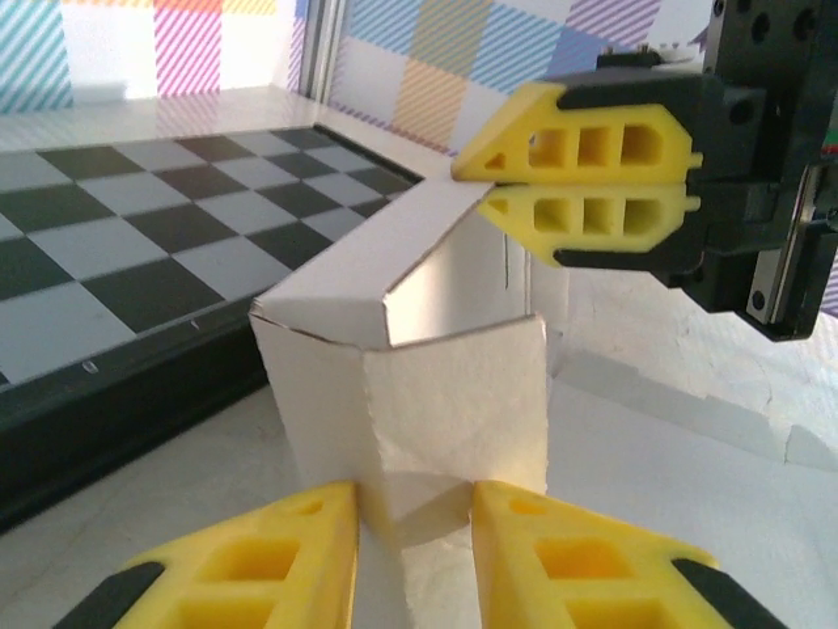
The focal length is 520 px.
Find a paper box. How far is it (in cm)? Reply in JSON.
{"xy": [420, 412], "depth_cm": 8.5}
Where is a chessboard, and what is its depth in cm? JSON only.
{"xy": [140, 248], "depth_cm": 22.7}
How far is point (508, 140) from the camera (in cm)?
14.1
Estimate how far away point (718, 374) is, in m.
0.359
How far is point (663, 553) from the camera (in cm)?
6.5
